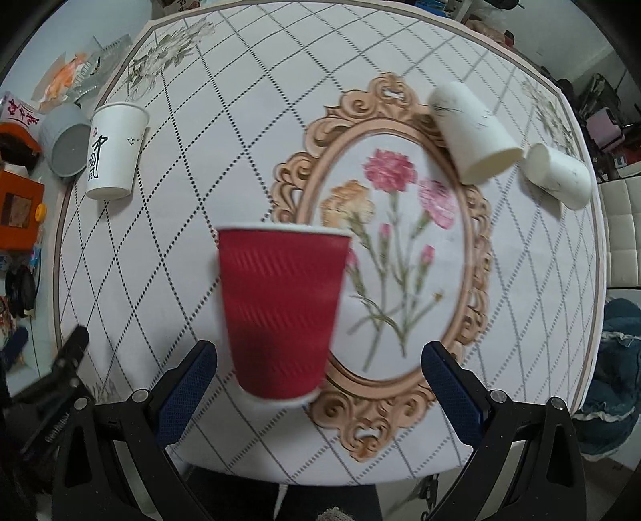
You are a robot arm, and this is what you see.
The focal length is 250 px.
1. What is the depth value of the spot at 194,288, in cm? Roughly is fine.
approx. 19 centimeters
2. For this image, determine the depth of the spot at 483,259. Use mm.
approx. 201 millimeters
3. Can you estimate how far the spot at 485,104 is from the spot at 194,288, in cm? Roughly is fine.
approx. 40 centimeters
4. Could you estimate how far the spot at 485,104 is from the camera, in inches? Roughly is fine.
approx. 8 inches
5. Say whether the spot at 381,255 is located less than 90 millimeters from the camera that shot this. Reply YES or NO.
NO
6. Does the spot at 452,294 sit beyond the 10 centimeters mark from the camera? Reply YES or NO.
YES
